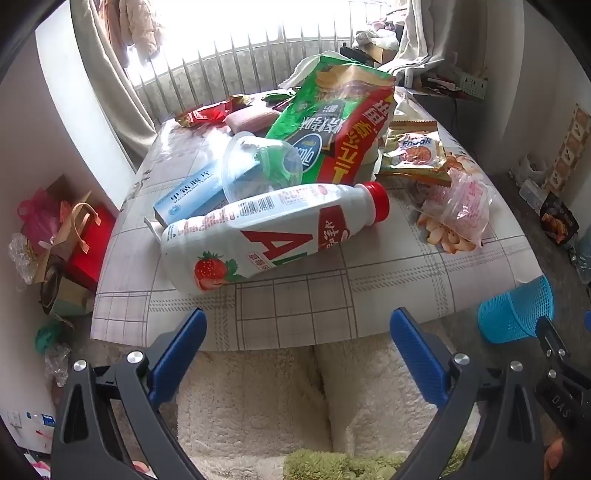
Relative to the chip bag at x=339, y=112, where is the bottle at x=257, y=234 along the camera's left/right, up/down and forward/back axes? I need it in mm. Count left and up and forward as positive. 80, -146, -61
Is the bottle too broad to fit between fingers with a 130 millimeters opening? no
